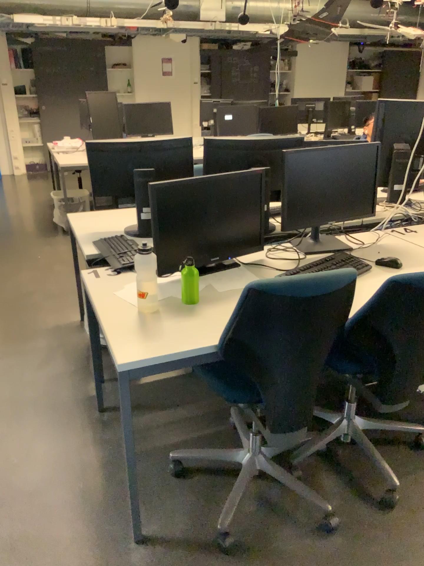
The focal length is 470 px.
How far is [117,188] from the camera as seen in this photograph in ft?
8.11

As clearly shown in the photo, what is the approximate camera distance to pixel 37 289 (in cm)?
363

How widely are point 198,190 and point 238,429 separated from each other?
39.3 inches

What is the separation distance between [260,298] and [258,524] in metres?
0.94

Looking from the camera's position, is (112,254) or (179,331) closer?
(179,331)

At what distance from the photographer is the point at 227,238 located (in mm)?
2062

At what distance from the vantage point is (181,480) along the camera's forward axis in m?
1.89

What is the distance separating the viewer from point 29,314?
10.6ft

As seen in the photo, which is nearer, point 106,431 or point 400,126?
point 106,431

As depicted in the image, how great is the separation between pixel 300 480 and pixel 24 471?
1129mm

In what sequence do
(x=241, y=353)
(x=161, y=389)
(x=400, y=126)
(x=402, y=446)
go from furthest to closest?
(x=400, y=126), (x=161, y=389), (x=402, y=446), (x=241, y=353)

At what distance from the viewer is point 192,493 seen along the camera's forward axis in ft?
6.00

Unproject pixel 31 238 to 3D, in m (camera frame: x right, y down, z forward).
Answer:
(-1.83, -0.39, 4.78)

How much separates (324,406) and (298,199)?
3.29ft

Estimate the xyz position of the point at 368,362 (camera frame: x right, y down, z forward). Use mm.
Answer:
(580, 315, 1728)

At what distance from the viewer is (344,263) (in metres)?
2.14

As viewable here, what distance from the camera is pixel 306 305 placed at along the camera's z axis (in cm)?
130

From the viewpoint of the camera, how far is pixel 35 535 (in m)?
1.67

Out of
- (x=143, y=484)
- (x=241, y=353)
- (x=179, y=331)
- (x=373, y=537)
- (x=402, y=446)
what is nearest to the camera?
(x=241, y=353)

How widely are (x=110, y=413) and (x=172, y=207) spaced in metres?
1.07

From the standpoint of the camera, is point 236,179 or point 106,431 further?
point 106,431

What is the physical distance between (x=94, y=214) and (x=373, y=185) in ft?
5.14

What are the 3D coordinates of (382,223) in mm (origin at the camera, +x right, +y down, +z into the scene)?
(948, -296, 2605)
